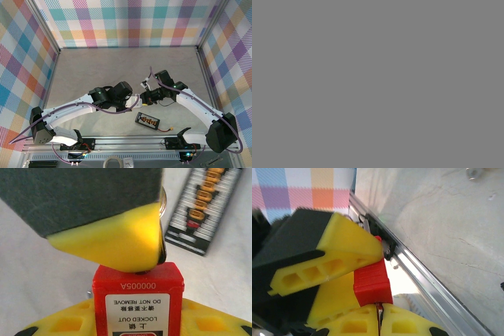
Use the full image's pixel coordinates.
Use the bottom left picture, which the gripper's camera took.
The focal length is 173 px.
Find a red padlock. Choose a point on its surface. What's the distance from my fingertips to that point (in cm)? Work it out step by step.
Where the fingertips would meet: at (139, 308), depth ≈ 9.3 cm
Red padlock: at (137, 312), depth ≈ 7.2 cm
Forward = object depth − fingertip depth = 7.2 − 9.3 = -2.1 cm
Right of the fingertips ≈ -0.1 cm
Down from the fingertips ≈ -0.6 cm
Distance = √(forward² + right² + down²) = √((-2.1)² + (-0.1)² + (-0.6)²) = 2.2 cm
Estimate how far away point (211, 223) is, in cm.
23.7
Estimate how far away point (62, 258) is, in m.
0.332
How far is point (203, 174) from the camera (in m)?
0.243
